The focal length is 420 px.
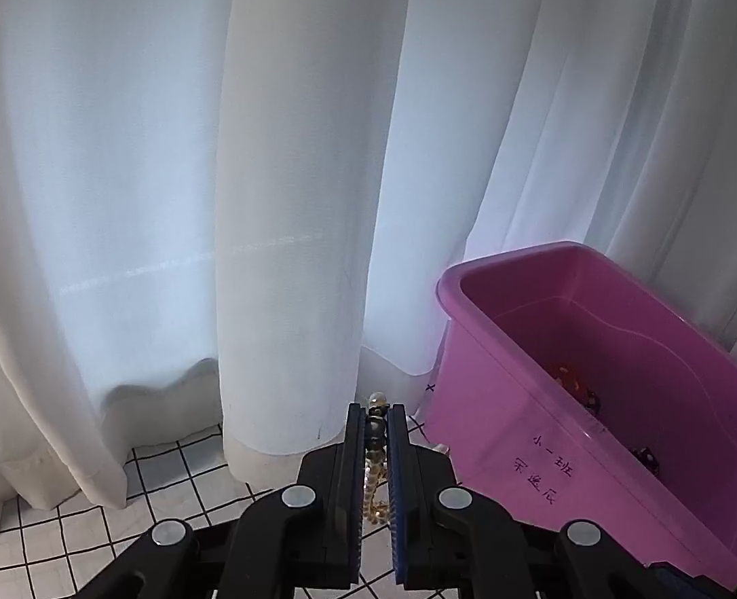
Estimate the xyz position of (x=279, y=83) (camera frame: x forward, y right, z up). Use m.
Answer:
(0.159, -0.038, 0.092)

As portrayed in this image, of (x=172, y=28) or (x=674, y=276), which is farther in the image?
(x=674, y=276)

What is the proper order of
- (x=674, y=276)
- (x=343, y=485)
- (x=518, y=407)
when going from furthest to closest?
(x=674, y=276), (x=518, y=407), (x=343, y=485)

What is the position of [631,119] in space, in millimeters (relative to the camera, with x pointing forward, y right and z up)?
(419, 334, 233)

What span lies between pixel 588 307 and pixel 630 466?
0.287m

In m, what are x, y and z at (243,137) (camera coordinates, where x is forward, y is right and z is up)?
(0.174, -0.057, 0.074)

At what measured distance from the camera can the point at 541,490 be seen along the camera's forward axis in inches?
10.89

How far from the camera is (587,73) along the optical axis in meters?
0.322

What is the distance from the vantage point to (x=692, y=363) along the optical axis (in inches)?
13.55

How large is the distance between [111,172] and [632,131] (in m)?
0.556

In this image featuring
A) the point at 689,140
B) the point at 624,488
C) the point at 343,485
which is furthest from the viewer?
the point at 689,140

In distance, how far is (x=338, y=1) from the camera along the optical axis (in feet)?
0.465

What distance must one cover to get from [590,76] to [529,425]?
328 millimetres

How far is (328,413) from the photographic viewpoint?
0.995 feet

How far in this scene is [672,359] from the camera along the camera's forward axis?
36.5cm

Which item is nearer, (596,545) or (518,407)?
(596,545)

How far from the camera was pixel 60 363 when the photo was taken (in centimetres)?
21.2

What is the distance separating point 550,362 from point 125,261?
47.6cm

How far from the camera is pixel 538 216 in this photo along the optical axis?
41.7 centimetres

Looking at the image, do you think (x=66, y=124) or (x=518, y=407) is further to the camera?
(x=518, y=407)

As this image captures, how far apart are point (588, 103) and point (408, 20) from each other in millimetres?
219

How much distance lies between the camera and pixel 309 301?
23.0 cm

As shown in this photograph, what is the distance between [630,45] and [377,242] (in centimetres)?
32.5
